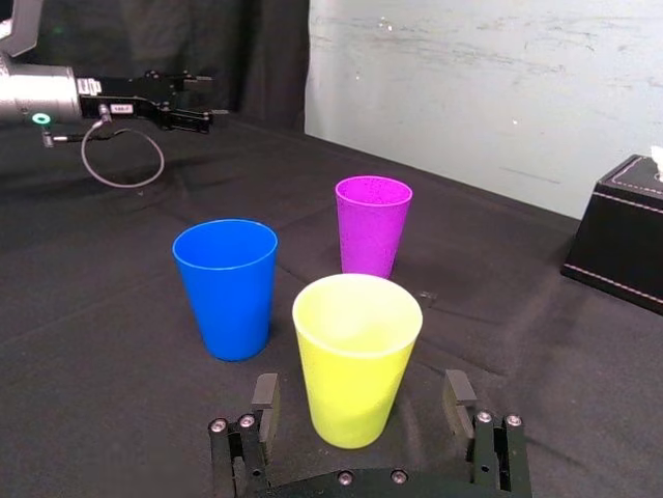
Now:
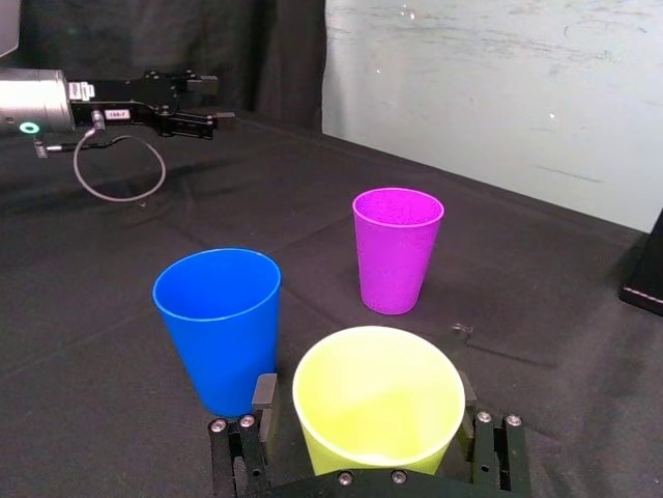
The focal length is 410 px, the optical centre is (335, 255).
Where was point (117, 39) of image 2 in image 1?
[109, 40]
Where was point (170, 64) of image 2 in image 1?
[162, 65]
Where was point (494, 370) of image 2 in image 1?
[453, 327]
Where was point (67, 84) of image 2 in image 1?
[76, 80]
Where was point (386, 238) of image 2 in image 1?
[364, 215]
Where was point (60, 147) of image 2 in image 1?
[66, 138]
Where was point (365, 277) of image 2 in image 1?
[345, 251]
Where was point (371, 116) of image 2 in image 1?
[351, 120]
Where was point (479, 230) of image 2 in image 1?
[445, 219]
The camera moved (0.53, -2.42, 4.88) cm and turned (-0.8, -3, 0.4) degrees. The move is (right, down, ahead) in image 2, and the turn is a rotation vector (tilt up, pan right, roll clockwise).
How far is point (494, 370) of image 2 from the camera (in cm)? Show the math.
Same point in image 1: (453, 327)
Lens distortion: small
With the camera's turn undone = (453, 327) rotated by (0.8, 3, -0.4) degrees = (477, 321)
Parallax in y = 321 − 370 = -49 px
Pixels from centre = 321 − 255 = 66 px
Depth = (focal length × move down − pixels from centre × move ahead) ÷ parallax = (410 × (-2.42) − 66 × 4.88) ÷ (-49) = (-992.2 − 322.08) ÷ (-49) = -1314.28 ÷ (-49) = 26.8 cm
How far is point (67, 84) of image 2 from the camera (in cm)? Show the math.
Same point in image 1: (76, 80)
Lens distortion: small
With the camera's turn undone = (76, 80) rotated by (0.8, 3, -0.4) degrees = (102, 80)
Parallax in x = 102 − 67 = 35 px
Pixels from centre = 102 − 335 = -233 px
Depth = (focal length × move right − pixels from centre × move ahead) ÷ parallax = (410 × 0.53 − (-233) × 4.88) ÷ 35 = (217.3 − (-1137.04)) ÷ 35 = 1354.34 ÷ 35 = 38.7 cm
